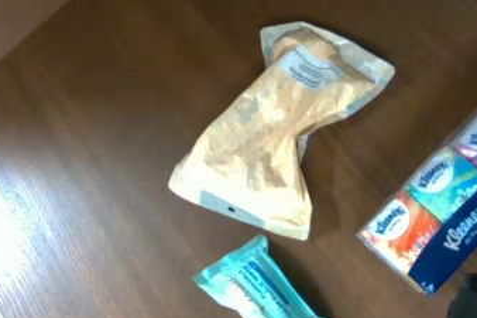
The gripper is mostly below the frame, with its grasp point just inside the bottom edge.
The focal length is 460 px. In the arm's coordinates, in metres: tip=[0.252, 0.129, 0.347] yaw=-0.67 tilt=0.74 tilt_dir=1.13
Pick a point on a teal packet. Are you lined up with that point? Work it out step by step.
Teal packet: pixel (243, 280)
Where the gripper would land if lowered vertically: (303, 273)
Gap right in the image ≈ -0.051 m
Gap up in the image ≈ -0.006 m
Image right, in the arm's axes = (cos(yaw), sin(yaw)) = (cos(-0.67), sin(-0.67)) = (0.784, -0.621)
Image up, in the arm's axes = (-sin(yaw), cos(yaw)) = (0.621, 0.784)
Move = gap right × image right + gap up × image up = -0.051 × (0.784, -0.621) + (-0.006) × (0.621, 0.784) = (-0.044, 0.027) m
New position = tip + move = (0.252, 0.129) + (-0.044, 0.027) = (0.208, 0.156) m
Distance to move = √((-0.044)² + 0.027²) = 0.052 m
Lined up (within 0.02 m)? 0.052 ≥ 0.02, so no
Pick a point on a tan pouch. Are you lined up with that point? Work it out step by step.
Tan pouch: pixel (236, 175)
Where the gripper would land if lowered vertically: (303, 273)
Gap right in the image ≈ -0.059 m
Gap up in the image ≈ 0.091 m
Image right, in the arm's axes = (cos(yaw), sin(yaw)) = (cos(-0.67), sin(-0.67)) = (0.784, -0.621)
Image up, in the arm's axes = (-sin(yaw), cos(yaw)) = (0.621, 0.784)
Move = gap right × image right + gap up × image up = -0.059 × (0.784, -0.621) + 0.091 × (0.621, 0.784) = (0.010, 0.108) m
New position = tip + move = (0.252, 0.129) + (0.010, 0.108) = (0.262, 0.237) m
Distance to move = √(0.010² + 0.108²) = 0.108 m
Lined up (within 0.02 m)? 0.108 ≥ 0.02, so no
